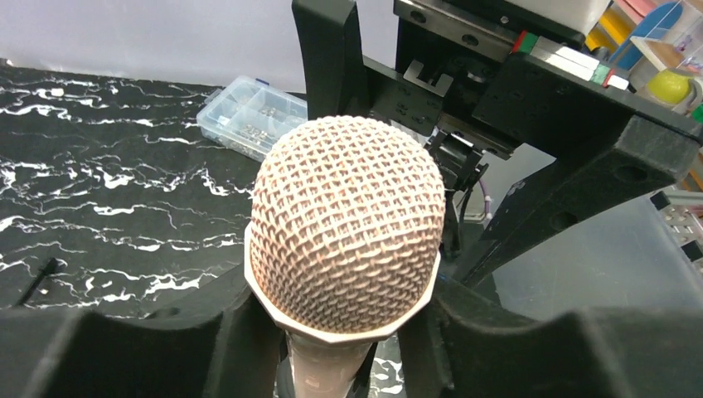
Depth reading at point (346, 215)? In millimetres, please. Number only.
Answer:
77
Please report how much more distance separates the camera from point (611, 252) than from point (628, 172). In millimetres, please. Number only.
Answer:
488
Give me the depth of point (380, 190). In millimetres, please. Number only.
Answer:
79
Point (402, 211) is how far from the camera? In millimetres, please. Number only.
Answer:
79
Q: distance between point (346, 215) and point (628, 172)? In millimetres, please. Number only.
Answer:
99
